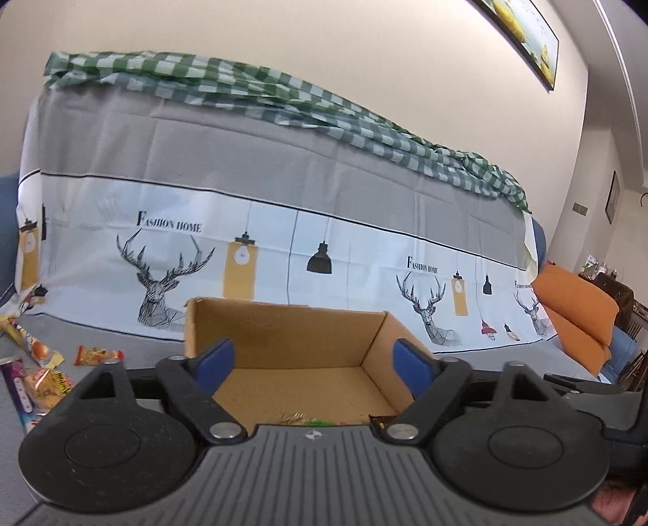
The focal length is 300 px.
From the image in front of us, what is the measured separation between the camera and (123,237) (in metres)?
0.455

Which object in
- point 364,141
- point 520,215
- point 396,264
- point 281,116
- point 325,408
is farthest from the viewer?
point 520,215

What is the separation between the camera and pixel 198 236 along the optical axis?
0.517 metres

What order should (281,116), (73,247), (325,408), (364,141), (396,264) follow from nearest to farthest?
(325,408)
(73,247)
(281,116)
(364,141)
(396,264)

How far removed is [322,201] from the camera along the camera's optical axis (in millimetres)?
621

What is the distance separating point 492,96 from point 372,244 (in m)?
0.889

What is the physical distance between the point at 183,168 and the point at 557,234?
224.0 centimetres

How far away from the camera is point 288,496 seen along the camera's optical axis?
42mm

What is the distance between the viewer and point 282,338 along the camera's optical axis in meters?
0.374

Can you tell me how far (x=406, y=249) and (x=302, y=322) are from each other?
1.442ft

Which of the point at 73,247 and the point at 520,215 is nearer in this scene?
the point at 73,247

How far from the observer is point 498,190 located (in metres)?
0.915

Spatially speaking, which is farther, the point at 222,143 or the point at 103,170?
the point at 222,143

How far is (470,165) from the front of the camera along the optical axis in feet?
2.796

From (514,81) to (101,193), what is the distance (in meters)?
1.531

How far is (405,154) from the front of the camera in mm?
690

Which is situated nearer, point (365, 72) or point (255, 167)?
point (255, 167)

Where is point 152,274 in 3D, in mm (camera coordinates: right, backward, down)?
(-288, -477, 6)

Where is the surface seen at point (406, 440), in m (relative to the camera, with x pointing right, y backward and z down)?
(0.020, -0.056, 0.037)

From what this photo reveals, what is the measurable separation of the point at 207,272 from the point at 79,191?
297 millimetres

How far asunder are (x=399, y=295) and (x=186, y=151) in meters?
0.558

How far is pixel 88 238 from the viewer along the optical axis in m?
0.424

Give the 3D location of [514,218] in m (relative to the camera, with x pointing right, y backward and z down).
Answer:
(0.792, -1.002, -0.212)
